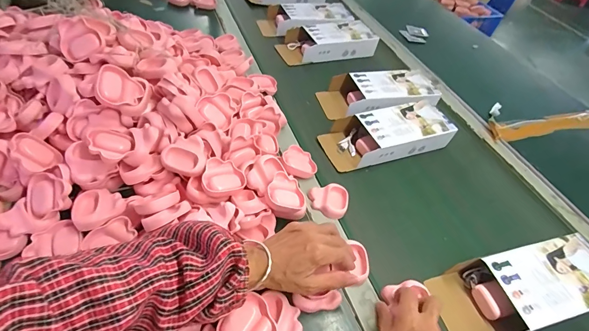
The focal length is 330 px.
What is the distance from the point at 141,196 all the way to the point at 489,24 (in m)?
2.260

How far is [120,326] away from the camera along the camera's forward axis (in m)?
0.280

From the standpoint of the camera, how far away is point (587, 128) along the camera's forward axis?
2.531ft

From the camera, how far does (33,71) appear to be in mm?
507

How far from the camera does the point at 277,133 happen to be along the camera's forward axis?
604 millimetres

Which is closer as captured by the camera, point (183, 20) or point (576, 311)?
point (576, 311)

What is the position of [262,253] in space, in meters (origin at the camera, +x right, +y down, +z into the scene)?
(-0.037, 0.102, 0.389)

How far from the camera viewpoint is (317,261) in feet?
1.260

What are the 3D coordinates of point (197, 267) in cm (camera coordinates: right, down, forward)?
(-9.6, 10.1, 32.9)

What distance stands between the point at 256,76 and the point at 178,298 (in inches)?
18.66

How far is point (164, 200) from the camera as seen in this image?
43.6cm

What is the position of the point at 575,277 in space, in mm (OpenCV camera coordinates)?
(380, 151, 450)

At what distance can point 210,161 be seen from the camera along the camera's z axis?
492 mm

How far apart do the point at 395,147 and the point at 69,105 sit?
1.704ft

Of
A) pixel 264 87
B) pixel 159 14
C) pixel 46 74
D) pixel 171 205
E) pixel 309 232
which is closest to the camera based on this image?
pixel 309 232

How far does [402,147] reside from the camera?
0.598 m

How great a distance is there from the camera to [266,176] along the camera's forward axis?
49.9 centimetres

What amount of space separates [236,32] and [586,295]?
1.042 meters

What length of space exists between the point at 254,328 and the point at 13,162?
0.383 metres

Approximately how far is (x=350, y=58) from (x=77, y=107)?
1.986ft

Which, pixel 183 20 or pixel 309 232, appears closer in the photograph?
pixel 309 232

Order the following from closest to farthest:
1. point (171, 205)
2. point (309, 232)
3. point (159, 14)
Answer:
point (309, 232), point (171, 205), point (159, 14)

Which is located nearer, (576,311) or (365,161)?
(576,311)
